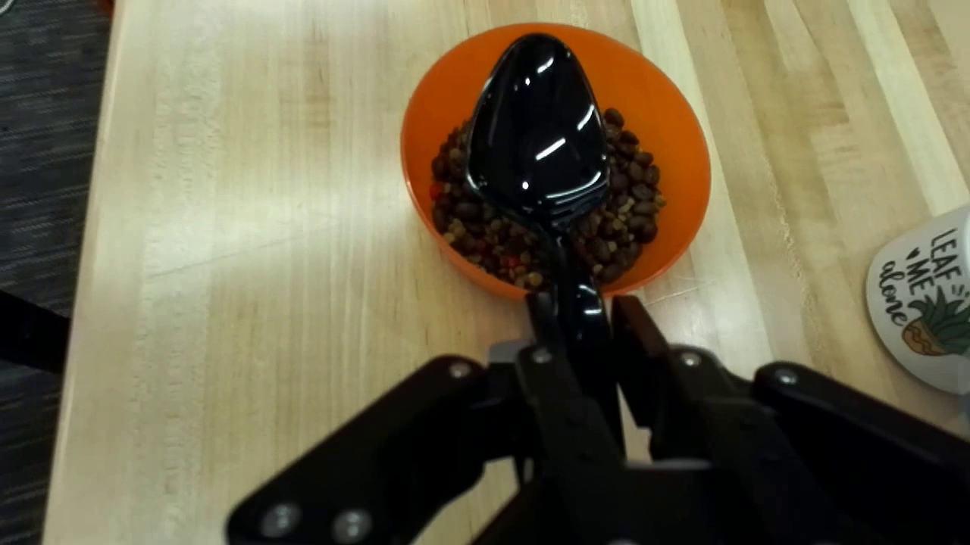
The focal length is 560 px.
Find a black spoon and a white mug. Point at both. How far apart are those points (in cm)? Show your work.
Black spoon: pixel (536, 172), depth ≈ 17.1 cm
White mug: pixel (918, 281), depth ≈ 22.5 cm
Difference in the image plane ≈ 16.3 cm
Depth difference = 22.5 − 17.1 = 5.4 cm
Straight-line distance = √(difference in the image plane² + depth difference²) = √(16.3² + 5.4²) = 17.2 cm
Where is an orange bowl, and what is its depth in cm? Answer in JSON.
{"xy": [634, 89], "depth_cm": 23.5}
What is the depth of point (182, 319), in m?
0.222
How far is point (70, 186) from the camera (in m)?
1.185
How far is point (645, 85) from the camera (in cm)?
23.2
